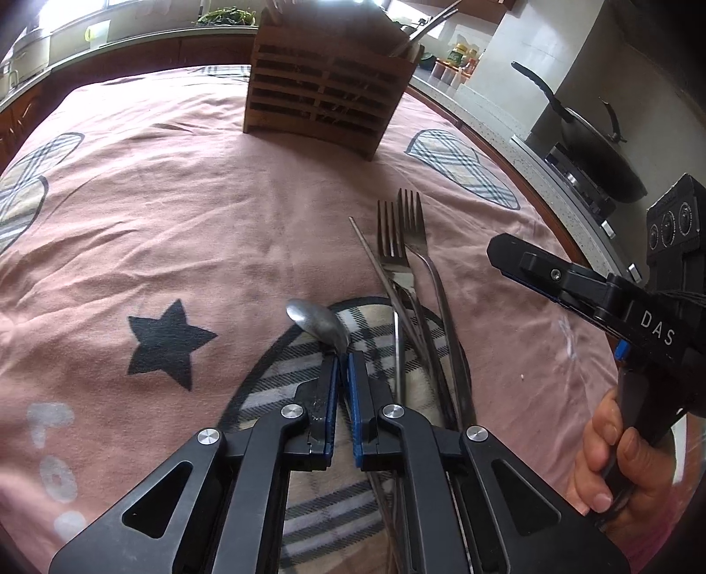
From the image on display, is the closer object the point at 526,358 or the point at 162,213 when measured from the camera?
the point at 162,213

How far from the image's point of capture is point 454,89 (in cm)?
74.6

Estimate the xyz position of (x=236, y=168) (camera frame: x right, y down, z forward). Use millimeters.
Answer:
(-81, -95, 189)

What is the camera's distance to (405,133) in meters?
0.343

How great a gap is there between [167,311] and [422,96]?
2.478 ft

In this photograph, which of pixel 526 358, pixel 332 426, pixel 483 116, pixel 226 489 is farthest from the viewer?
pixel 483 116

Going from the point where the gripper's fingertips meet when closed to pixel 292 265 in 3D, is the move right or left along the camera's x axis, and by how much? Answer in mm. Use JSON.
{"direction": "left", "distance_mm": 27}

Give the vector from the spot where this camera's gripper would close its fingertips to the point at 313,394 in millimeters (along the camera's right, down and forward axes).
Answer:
(-9, 2, -41)

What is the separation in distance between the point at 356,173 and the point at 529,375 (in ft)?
0.736

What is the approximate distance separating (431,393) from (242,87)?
436 mm

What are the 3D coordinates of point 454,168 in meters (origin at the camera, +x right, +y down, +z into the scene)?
(0.156, -0.165, 0.322)

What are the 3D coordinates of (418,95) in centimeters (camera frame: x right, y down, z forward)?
(21.1, -52.3, 57.6)

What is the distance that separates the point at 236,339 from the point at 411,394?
0.093 meters

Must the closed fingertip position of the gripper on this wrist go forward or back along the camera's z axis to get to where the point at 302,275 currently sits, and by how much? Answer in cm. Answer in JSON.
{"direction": "forward", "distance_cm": 2.1}

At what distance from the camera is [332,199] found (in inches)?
7.77

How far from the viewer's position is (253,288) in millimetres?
137

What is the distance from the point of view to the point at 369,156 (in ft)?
0.850

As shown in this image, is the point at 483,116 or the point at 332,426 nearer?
the point at 332,426

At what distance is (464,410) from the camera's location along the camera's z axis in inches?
5.33

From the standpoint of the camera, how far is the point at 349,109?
216 millimetres

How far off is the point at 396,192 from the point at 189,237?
17.7cm

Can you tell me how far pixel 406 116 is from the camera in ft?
1.327

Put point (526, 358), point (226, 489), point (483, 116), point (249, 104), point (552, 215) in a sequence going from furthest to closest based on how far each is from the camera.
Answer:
point (483, 116)
point (552, 215)
point (249, 104)
point (526, 358)
point (226, 489)

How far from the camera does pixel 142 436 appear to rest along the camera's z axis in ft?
0.264

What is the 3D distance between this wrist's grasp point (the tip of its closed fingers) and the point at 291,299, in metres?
0.040

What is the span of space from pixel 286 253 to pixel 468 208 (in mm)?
214

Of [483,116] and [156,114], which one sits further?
[483,116]
